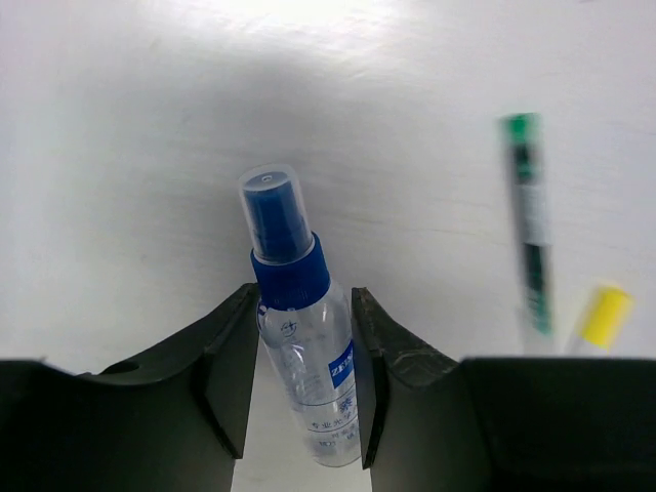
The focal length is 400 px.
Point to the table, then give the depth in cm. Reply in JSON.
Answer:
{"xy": [124, 154], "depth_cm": 16.0}

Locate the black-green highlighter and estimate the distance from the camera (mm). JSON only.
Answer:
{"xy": [528, 227], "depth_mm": 190}

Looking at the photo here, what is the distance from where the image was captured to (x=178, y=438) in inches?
2.59

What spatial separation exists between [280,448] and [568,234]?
195mm

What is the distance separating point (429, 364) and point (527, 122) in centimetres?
13.8

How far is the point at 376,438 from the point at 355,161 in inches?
4.57

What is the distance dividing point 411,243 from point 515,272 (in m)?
0.058

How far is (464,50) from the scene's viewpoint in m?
0.157

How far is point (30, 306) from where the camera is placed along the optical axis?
7.20 inches

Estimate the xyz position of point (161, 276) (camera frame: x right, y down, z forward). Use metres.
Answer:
(-0.072, 0.012, 0.183)

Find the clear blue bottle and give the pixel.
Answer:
(304,339)

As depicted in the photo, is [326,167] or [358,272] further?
[358,272]

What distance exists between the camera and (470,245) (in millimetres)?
193

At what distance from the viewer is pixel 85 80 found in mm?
148

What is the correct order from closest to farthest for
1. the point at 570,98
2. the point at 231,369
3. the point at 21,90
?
the point at 231,369
the point at 21,90
the point at 570,98

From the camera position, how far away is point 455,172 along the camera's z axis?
0.177m

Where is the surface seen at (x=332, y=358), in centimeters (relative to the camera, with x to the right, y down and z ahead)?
(0.4, 3.9, 14.5)

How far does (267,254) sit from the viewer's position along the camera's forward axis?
0.126 metres

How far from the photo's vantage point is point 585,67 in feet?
0.539

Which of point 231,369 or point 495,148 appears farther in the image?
point 495,148
